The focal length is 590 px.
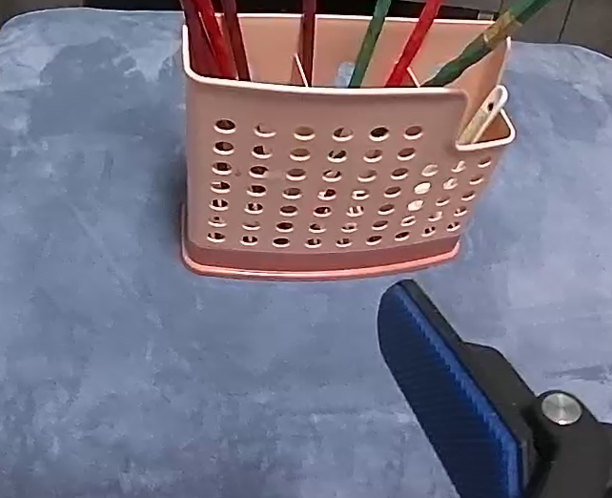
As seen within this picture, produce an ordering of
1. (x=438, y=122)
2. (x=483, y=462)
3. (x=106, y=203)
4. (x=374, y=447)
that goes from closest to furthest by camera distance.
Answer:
1. (x=483, y=462)
2. (x=438, y=122)
3. (x=374, y=447)
4. (x=106, y=203)

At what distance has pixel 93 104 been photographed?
17.22 inches

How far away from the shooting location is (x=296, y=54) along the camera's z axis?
309 millimetres

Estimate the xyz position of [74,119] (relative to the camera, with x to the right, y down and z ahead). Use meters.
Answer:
(-0.180, -0.099, 0.424)

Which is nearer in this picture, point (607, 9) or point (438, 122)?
point (438, 122)

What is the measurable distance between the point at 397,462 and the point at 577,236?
0.232m

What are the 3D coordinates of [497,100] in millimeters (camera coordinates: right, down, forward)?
(117, -80, 329)

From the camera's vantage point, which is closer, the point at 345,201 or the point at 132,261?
the point at 345,201

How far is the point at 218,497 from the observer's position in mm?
283

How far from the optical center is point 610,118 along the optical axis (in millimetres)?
530

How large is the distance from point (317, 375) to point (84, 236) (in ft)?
0.568

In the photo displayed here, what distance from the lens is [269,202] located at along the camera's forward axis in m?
0.315

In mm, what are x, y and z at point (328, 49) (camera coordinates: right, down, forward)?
(15, -108, 312)

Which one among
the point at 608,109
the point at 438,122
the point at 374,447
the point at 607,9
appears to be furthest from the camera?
the point at 607,9

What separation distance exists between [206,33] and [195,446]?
215 mm

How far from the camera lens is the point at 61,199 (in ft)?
1.232

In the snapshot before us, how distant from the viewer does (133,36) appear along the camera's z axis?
0.500 meters

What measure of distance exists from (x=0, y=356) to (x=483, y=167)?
0.296 metres

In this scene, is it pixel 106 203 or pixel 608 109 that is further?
pixel 608 109

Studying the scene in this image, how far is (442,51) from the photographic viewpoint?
12.87 inches

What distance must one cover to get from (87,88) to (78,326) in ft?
0.733

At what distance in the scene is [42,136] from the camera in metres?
0.407

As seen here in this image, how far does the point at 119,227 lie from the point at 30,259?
0.206 ft
